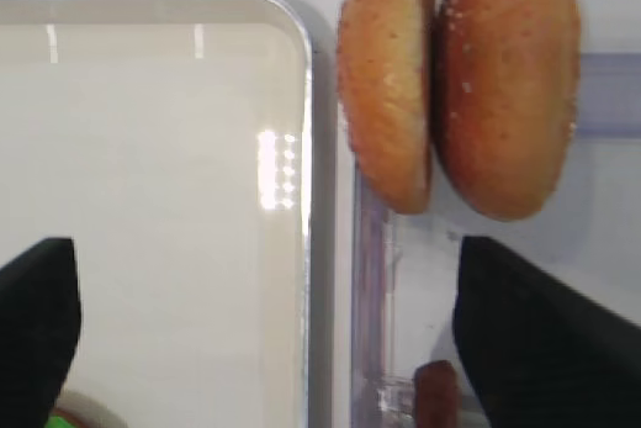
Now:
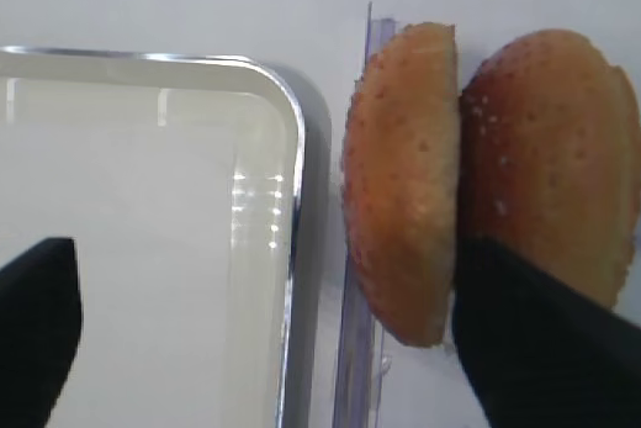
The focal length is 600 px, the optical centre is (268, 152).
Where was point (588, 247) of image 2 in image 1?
[534, 108]
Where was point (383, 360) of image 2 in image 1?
[395, 250]
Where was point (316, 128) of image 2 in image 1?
[323, 50]
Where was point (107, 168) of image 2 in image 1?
[144, 100]
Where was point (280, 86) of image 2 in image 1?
[287, 12]
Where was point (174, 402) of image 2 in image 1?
[216, 296]
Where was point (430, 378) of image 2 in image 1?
[435, 260]
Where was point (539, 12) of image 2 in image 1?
out of view
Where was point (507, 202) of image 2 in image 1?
[470, 81]
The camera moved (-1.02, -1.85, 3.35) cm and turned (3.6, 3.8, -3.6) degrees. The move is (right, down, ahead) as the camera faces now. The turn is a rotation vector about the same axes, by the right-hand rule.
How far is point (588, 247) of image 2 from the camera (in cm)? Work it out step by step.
In image 1: (534, 108)
Lens distortion: small
Corrected for the turn = (534, 108) rotated by (-3.6, -3.8, 3.6) degrees = (488, 162)
Parallax in x = 488 - 588 = -100 px
Pixels from centre = 488 - 268 = 220 px
Depth = (focal length * move right - pixels from centre * move ahead) / parallax = (600 * (-1.02) - 220 * 3.35) / (-100) = (-612 - 737) / (-100) = -1349 / (-100) = 13.5 cm
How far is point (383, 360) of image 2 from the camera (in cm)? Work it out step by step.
In image 1: (395, 250)
Lens distortion: small
Corrected for the turn = (395, 250) rotated by (-3.6, -3.8, 3.6) degrees = (348, 294)
Parallax in y = 294 - 360 = -66 px
Pixels from centre = 294 - 152 = 142 px
Depth = (focal length * move down - pixels from centre * move ahead) / parallax = (600 * (-1.85) - 142 * 3.35) / (-66) = (-1110 - 475.7) / (-66) = -1585.7 / (-66) = 24.0 cm
